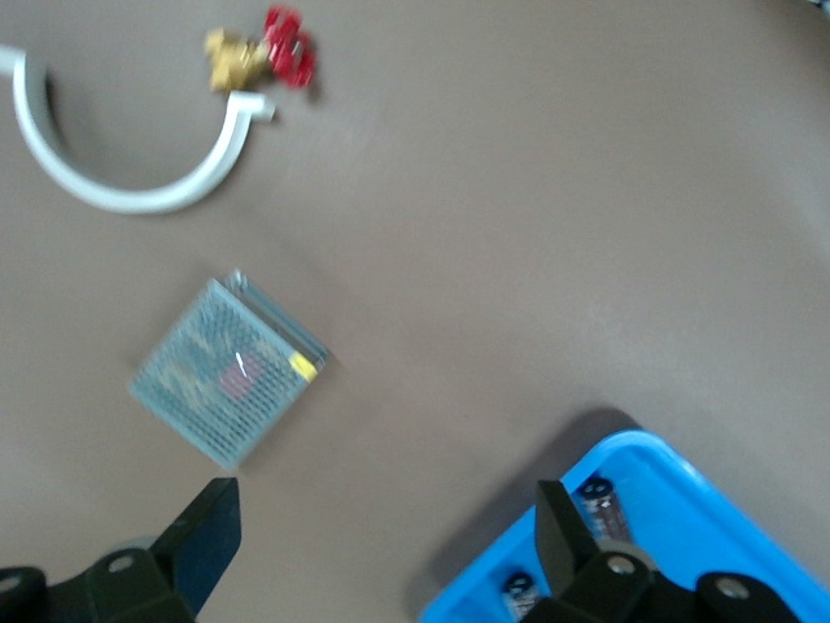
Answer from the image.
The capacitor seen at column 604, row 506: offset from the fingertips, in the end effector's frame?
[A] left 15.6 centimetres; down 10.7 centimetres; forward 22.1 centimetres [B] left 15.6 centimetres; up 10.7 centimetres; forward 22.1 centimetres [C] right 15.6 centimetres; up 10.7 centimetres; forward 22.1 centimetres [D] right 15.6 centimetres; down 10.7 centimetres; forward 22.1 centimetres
[D]
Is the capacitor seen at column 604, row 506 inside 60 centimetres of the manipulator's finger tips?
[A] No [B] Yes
[B]
